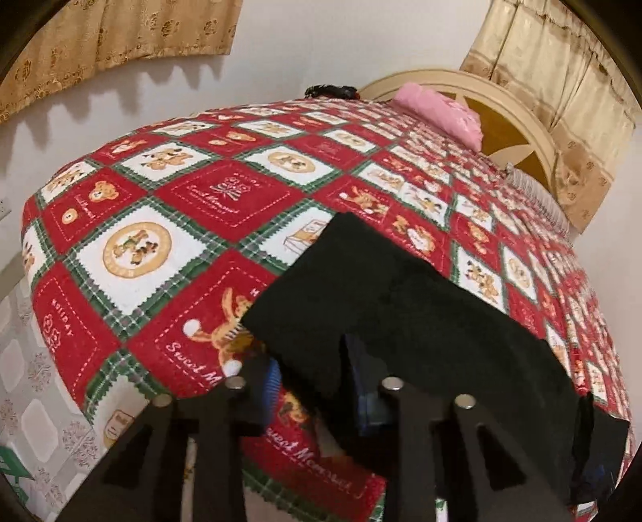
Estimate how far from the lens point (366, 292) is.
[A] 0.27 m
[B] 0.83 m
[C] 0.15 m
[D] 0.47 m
C
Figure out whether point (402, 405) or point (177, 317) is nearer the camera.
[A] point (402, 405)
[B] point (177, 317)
A
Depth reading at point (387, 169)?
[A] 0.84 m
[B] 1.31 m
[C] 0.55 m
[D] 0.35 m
D
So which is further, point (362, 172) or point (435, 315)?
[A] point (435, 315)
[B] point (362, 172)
B
